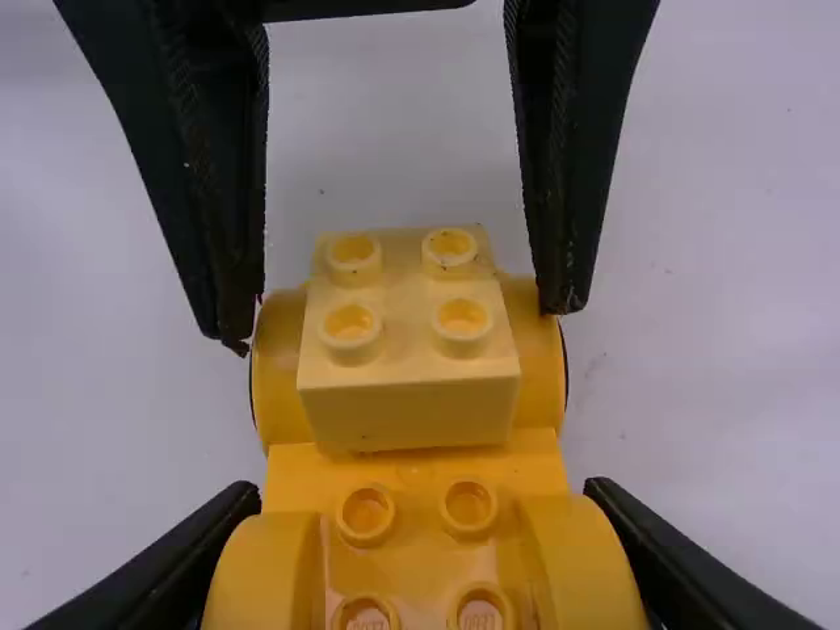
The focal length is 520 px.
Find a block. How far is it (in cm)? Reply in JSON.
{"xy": [410, 360], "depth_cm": 7.8}
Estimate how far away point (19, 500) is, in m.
0.109
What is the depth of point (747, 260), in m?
0.148
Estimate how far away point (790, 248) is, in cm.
15.1
